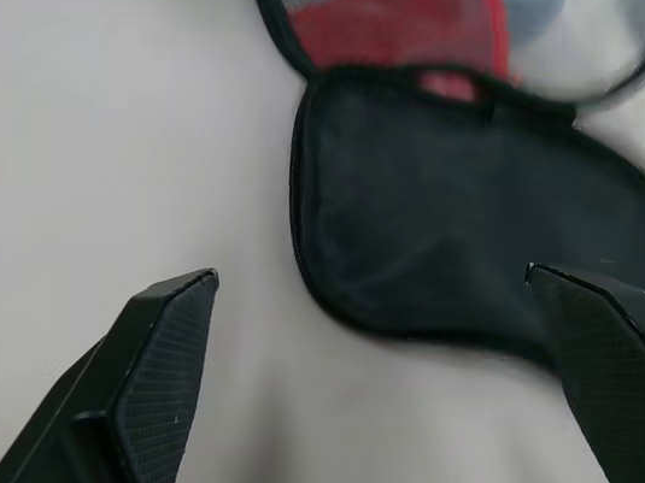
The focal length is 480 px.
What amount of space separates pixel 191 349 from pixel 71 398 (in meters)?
0.028

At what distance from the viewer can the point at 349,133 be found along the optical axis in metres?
0.214

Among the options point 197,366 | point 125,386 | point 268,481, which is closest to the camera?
point 125,386

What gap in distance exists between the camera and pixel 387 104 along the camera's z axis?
9.15 inches

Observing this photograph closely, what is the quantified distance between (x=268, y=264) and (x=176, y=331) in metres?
0.090

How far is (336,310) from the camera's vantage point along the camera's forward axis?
0.562 feet

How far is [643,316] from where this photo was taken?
7.2 cm

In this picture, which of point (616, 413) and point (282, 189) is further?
point (282, 189)

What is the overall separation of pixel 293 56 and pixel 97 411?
0.210m

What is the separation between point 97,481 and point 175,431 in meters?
0.017

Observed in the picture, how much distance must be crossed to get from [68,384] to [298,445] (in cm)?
9.5

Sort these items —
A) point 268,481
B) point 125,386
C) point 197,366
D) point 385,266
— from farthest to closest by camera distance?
point 385,266
point 268,481
point 197,366
point 125,386

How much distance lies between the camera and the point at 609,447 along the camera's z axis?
0.248 feet

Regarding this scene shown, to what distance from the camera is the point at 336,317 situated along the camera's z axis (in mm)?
171

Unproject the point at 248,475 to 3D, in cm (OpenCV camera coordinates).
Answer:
(-2.1, 6.6, 13.5)

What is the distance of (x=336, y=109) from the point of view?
218mm

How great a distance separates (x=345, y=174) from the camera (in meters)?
0.202

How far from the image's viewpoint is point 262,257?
16.9 cm

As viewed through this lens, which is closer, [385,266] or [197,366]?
[197,366]

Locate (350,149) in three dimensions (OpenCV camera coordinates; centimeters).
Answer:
(1.2, -4.0, 20.9)

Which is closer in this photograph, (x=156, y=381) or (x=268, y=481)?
(x=156, y=381)

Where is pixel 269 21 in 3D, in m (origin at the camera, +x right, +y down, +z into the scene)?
(-0.027, -0.112, 0.242)
